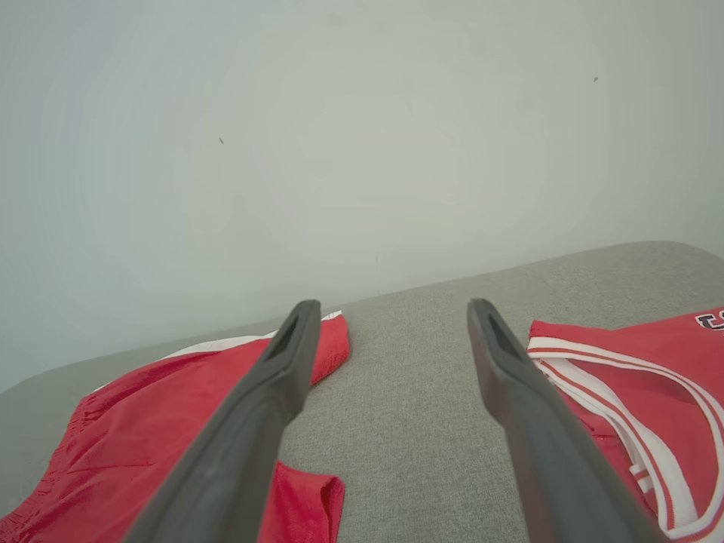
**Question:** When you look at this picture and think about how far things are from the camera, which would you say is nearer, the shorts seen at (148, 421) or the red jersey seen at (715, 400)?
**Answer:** The red jersey

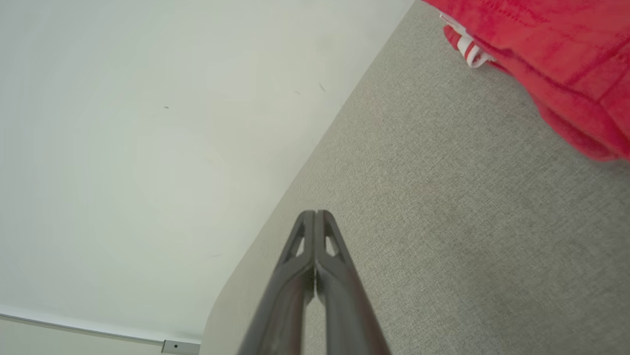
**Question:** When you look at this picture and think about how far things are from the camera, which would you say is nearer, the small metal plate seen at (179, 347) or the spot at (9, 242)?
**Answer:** The spot at (9, 242)

